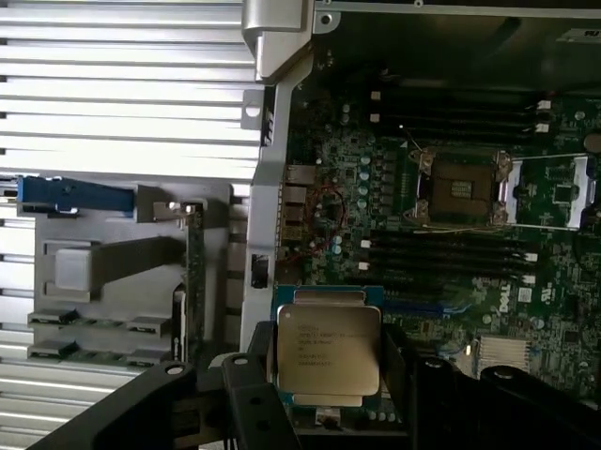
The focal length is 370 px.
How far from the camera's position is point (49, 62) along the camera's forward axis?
398 mm

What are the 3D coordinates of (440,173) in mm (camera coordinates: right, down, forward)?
(133, -53, 349)

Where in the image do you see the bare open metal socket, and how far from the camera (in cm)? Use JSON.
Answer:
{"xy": [466, 187], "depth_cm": 34.7}

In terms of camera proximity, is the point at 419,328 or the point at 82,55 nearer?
the point at 419,328

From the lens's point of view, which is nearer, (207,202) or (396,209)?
(396,209)

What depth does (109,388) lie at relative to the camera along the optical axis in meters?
0.40

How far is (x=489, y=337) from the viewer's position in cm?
35.0

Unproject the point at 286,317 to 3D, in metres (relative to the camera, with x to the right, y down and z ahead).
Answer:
(-0.005, 0.032, 0.136)

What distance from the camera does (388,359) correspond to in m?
0.13

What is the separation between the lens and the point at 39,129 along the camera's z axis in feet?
1.32

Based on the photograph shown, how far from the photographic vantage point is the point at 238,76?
0.38 meters

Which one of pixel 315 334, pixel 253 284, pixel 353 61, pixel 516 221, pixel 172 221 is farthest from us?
pixel 172 221

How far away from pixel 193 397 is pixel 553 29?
0.943 feet

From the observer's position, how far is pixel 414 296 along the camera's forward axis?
36.0cm

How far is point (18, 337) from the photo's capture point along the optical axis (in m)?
0.41

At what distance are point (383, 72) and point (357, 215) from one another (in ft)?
0.43

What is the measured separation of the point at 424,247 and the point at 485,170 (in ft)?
0.30

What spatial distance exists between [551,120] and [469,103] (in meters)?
0.08
